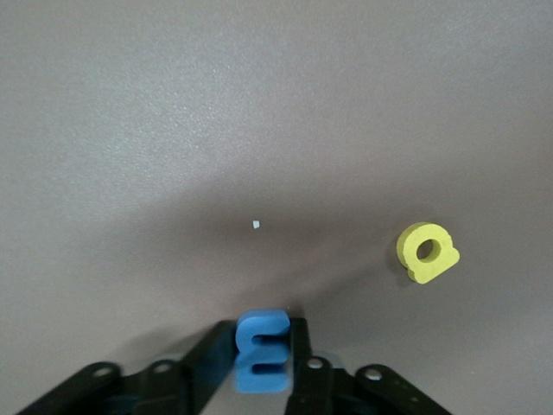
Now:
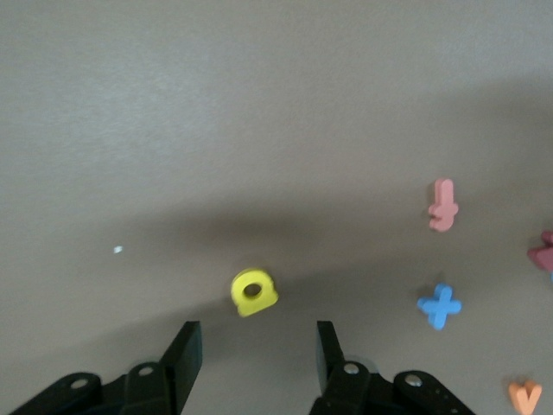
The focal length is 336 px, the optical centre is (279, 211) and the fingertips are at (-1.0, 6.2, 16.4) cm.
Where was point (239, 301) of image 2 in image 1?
[413, 264]
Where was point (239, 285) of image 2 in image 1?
[411, 245]
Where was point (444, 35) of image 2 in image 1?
out of view
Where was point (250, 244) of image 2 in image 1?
[412, 191]
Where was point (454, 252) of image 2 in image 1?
out of view
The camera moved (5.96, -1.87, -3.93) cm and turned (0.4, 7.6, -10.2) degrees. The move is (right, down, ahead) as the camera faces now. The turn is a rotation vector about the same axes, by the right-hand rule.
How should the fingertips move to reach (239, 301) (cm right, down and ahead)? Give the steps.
In image 1: (413, 264)
Lens distortion: small
With the camera's turn undone = (413, 264) rotated by (-0.4, -7.6, 10.2) degrees = (353, 282)
Shift in x = 353 - 239 = 114 px
Pixels from centre = 353 - 279 = 74 px
Depth = (focal length × move right - pixels from centre × move ahead) / shift = (336 × 5.96 - 74 × (-3.93)) / 114 = (2002.56 - (-290.82)) / 114 = 2293.38 / 114 = 20.1 cm
Right of the camera = (x - centre x) × depth / focal length = (239 - 279) × 20.1 / 336 = -2.4 cm
Down from the camera = (y - centre y) × depth / focal length = (301 - 211) × 20.1 / 336 = 5.4 cm
Offset = (right, down, depth) - fingertips = (-2.4, 5.4, 20.1) - (-1.0, 6.2, 16.4) = (-1.4, -0.8, 3.7) cm
Would closing now pinch that exact spot? no
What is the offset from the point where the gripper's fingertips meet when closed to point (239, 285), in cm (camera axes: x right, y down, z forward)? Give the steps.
In image 1: (411, 245)
Lens distortion: small
With the camera's turn undone = (411, 245) rotated by (-0.4, -7.6, 10.2) degrees = (354, 264)
Shift in x = 354 - 239 = 115 px
Pixels from centre = 354 - 279 = 75 px
Depth = (focal length × move right - pixels from centre × move ahead) / shift = (336 × 5.96 - 75 × (-3.93)) / 115 = (2002.56 - (-294.75)) / 115 = 2297.31 / 115 = 20.0 cm
Right of the camera = (x - centre x) × depth / focal length = (239 - 279) × 20.0 / 336 = -2.4 cm
Down from the camera = (y - centre y) × depth / focal length = (285 - 211) × 20.0 / 336 = 4.4 cm
Offset = (right, down, depth) - fingertips = (-2.4, 4.4, 20.0) - (-1.0, 6.2, 16.4) = (-1.4, -1.8, 3.6) cm
Would closing now pinch that exact spot? no
